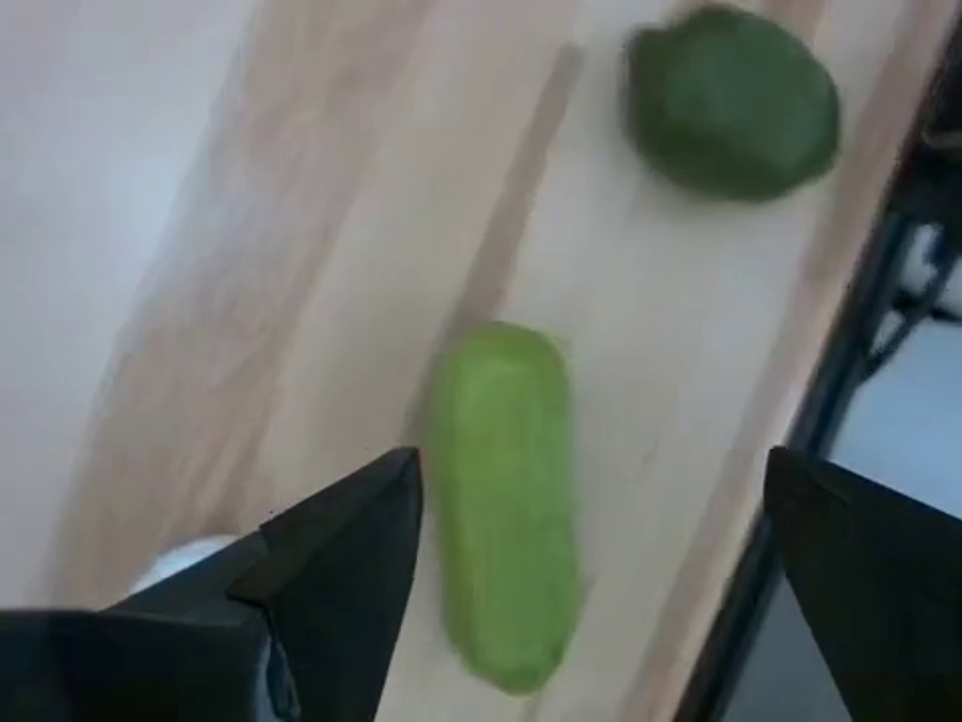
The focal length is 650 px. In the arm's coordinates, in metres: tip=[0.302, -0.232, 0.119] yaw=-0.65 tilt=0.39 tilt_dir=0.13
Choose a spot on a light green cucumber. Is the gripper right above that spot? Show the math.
Light green cucumber: at (506, 504)
Spot straight below the gripper: (490, 413)
Offset right in the image ≈ 0.004 m
Offset up in the image ≈ -0.027 m
Image right, in the arm's axes = (cos(yaw), sin(yaw)) = (cos(-0.65), sin(-0.65)) = (0.796, -0.605)
Image up, in the arm's axes = (-sin(yaw), cos(yaw)) = (0.605, 0.796)
Move = offset right × image right + offset up × image up = 0.004 × (0.796, -0.605) + (-0.027) × (0.605, 0.796) = (-0.013, -0.024) m
Goal = tip + move = (0.302, -0.232) + (-0.013, -0.024) = (0.289, -0.256) m
Distance to move = √((-0.013)² + (-0.024)²) = 0.027 m
Lined up (within 0.02 m)? 0.027 ≥ 0.02, so no
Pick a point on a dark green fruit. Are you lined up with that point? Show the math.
Dark green fruit: at (734, 101)
Spot straight below the gripper: (490, 413)
Offset right in the image ≈ 0.074 m
Offset up in the image ≈ 0.093 m
Image right, in the arm's axes = (cos(yaw), sin(yaw)) = (cos(-0.65), sin(-0.65)) = (0.796, -0.605)
Image up, in the arm's axes = (-sin(yaw), cos(yaw)) = (0.605, 0.796)
Move = offset right × image right + offset up × image up = 0.074 × (0.796, -0.605) + 0.093 × (0.605, 0.796) = (0.115, 0.029) m
Goal = tip + move = (0.302, -0.232) + (0.115, 0.029) = (0.417, -0.203) m
Distance to move = √(0.115² + 0.029²) = 0.119 m
Lined up (within 0.02 m)? 0.119 ≥ 0.02, so no
